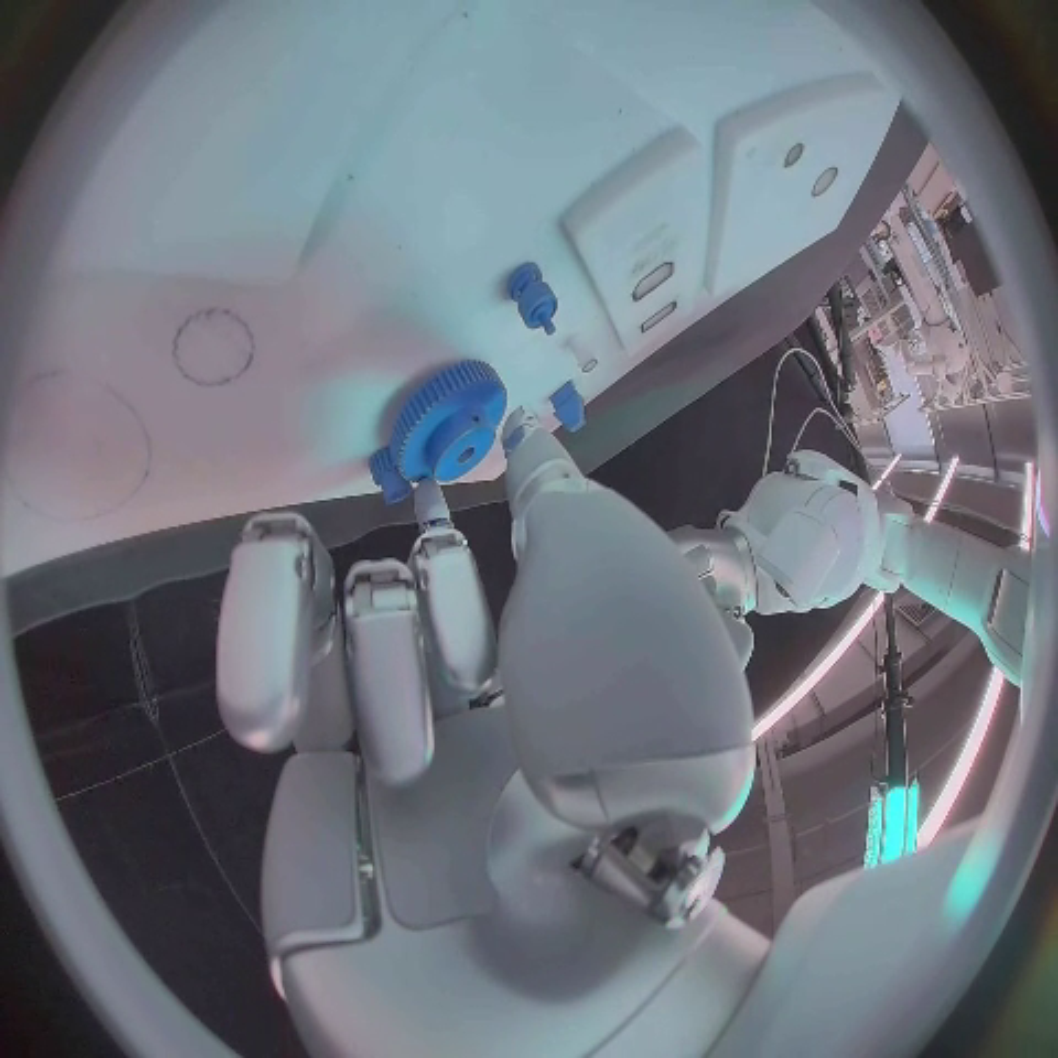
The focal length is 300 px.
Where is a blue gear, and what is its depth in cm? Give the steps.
Pixel: (446, 428)
Opposite edges: (400, 473), (497, 376)
Size in pixels = √((497 - 400)² + (473 - 376)²) = 137 px
Physical size ≈ 6.1 cm
Depth = focal length · physical size / size in pixels = 300 · 6.1 / 137 = 13.4 cm
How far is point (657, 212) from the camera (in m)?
0.09
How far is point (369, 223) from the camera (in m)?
0.06
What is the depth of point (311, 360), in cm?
8.1
